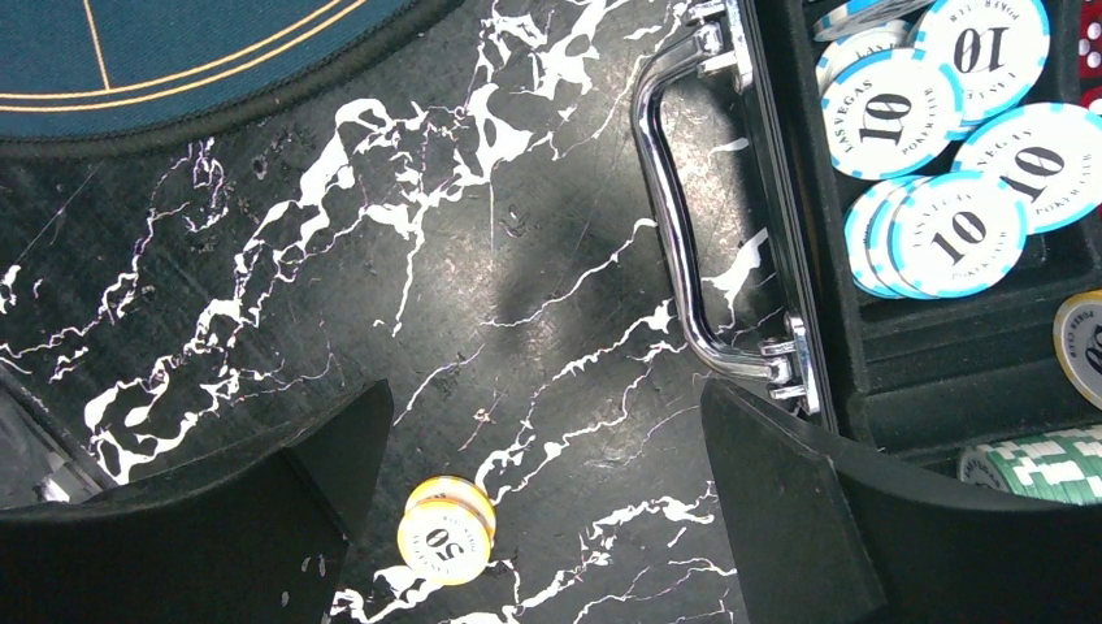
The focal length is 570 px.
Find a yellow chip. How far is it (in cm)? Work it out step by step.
Pixel: (442, 529)
Endpoints: (398, 542), (490, 542)
Apparent span = 490 − 398 = 92 px
Physical span ≈ 4.0 cm
Depth = focal length × physical span / apparent span = 570 × 4.0 / 92 = 24.8 cm
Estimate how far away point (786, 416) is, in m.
0.112
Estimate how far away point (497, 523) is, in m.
0.243
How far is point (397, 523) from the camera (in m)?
0.249
